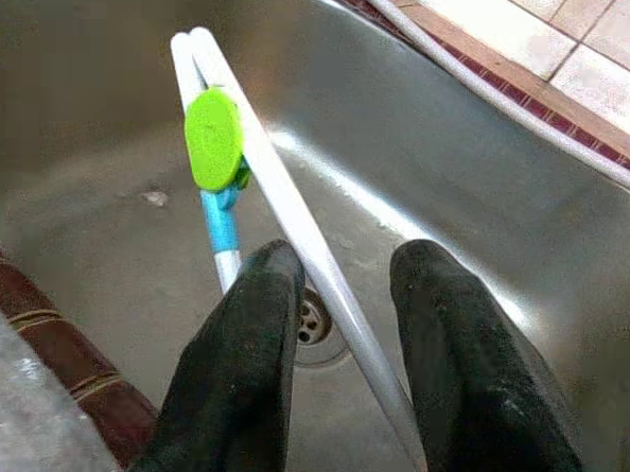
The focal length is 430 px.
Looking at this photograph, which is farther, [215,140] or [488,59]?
[488,59]

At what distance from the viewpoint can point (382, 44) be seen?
1.110ft

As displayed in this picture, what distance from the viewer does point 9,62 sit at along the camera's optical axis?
22.0 cm

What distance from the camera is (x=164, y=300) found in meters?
0.290

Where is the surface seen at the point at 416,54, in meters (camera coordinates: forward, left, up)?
(0.329, -0.078, 0.140)

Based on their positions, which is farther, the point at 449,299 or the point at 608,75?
the point at 608,75

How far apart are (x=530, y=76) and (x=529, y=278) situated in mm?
168

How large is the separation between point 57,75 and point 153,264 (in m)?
0.132

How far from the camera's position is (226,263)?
123 millimetres

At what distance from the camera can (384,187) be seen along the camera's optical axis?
395 millimetres

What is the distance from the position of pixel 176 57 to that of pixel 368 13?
0.259 metres

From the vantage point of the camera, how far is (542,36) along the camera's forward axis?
0.354 metres

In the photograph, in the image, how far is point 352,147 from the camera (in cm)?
39.3

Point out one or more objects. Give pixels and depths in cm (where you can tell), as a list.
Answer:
- round green cap (215, 138): 11.8 cm
- drain (313, 321)

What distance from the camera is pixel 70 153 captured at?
0.292 meters

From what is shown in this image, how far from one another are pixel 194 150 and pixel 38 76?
178 mm

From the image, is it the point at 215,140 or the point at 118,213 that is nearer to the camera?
the point at 215,140

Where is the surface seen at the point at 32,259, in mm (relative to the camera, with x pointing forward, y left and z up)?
(277, 185, -15)
